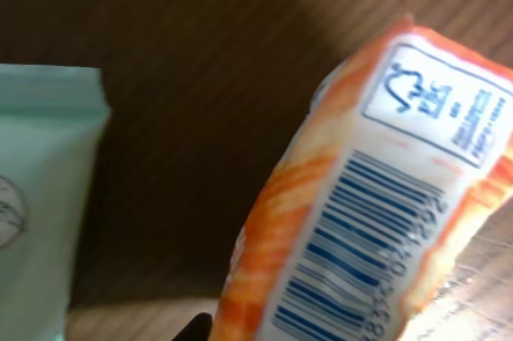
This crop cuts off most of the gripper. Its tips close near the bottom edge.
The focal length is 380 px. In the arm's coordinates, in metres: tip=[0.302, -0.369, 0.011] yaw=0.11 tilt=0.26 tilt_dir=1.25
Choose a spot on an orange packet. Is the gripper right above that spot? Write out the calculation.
Orange packet: pixel (416, 150)
Where the gripper would land: (258, 300)
Offset right in the picture ≈ 0.020 m
Offset up in the picture ≈ 0.049 m
Picture right, in the arm's axes = (cos(yaw), sin(yaw)) = (cos(0.11), sin(0.11)) = (0.994, 0.110)
Picture up, in the arm's axes = (-sin(yaw), cos(yaw)) = (-0.110, 0.994)
Move = offset right × picture right + offset up × picture up = 0.020 × (0.994, 0.110) + 0.049 × (-0.110, 0.994) = (0.014, 0.051) m
Goal = tip + move = (0.302, -0.369) + (0.014, 0.051) = (0.316, -0.318) m
Distance to move = √(0.014² + 0.051²) = 0.053 m
Lined up (within 0.02 m)? 0.053 ≥ 0.02, so no
